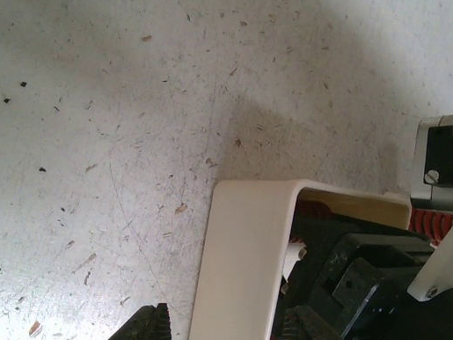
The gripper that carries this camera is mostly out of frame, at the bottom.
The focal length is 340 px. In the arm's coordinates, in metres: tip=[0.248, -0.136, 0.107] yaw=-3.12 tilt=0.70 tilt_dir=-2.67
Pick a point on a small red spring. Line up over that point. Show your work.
Small red spring: pixel (434, 225)
Spot straight below the gripper: (111, 244)
Offset right in the image ≈ 0.249 m
Offset up in the image ≈ -0.016 m, after correcting for the viewing angle (in raw pixels, the point is above the landing spot)
Image right, in the arm's axes = (cos(yaw), sin(yaw)) = (cos(-3.12), sin(-3.12)) = (-1.000, -0.022)
Image up, in the arm's axes = (-sin(yaw), cos(yaw)) = (0.022, -1.000)
Move = offset right · image right + offset up · image up = 0.249 · (-1.000, -0.022) + (-0.016) · (0.022, -1.000) = (-0.249, 0.011) m
Target = tip + move = (0.248, -0.136) + (-0.249, 0.011) = (-0.001, -0.125) m
Length of the move = √((-0.249)² + 0.011²) = 0.249 m
Lined up already (within 0.02 m)? 0.249 ≥ 0.02, so no
